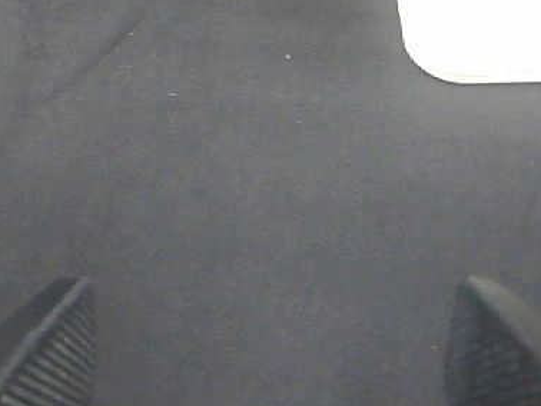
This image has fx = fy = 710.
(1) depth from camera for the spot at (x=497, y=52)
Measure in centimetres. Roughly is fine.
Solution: 40 centimetres
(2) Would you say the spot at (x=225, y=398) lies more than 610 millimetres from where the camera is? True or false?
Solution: False
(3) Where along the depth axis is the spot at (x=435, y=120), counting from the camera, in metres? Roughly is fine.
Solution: 0.39 metres
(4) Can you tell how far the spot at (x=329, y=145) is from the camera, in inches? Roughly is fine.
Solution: 15 inches
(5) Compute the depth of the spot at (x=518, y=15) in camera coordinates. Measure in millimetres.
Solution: 419 millimetres
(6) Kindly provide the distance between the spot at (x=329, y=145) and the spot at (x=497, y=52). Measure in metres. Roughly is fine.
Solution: 0.12 metres
